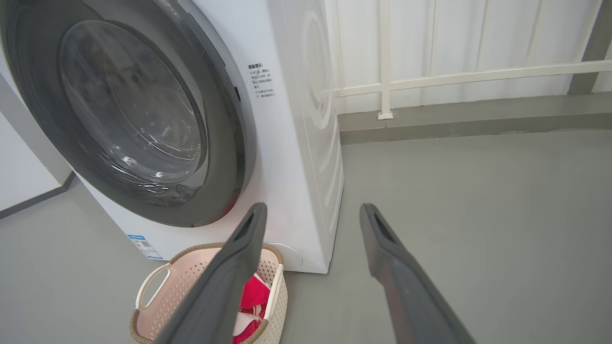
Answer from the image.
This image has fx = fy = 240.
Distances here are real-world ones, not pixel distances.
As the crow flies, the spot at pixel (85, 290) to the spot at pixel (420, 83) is 144 centimetres.
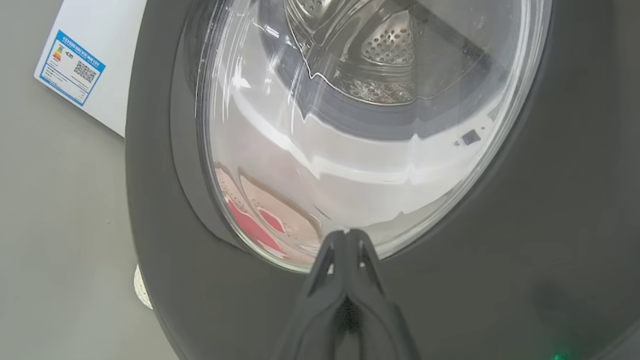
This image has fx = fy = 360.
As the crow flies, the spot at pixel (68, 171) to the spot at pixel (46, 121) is 9 centimetres.
